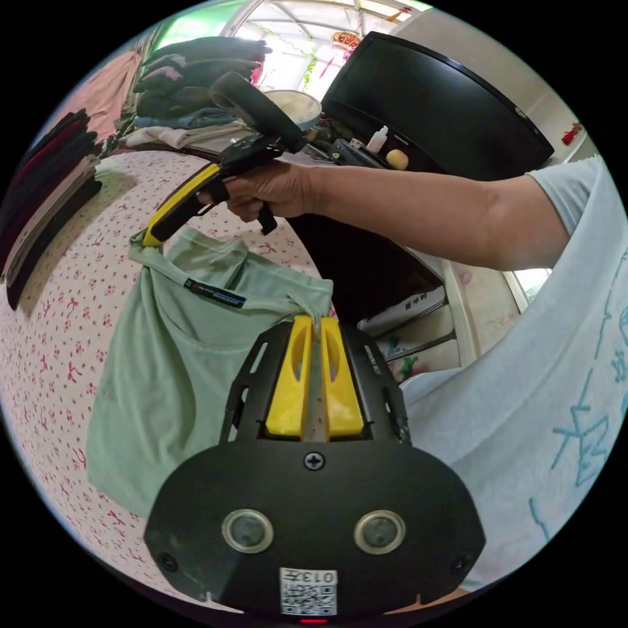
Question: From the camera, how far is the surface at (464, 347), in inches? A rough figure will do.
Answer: 16 in

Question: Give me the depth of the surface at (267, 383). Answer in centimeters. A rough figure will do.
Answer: 8 cm

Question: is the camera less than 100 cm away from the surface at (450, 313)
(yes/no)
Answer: yes

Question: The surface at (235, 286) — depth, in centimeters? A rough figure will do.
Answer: 25 cm

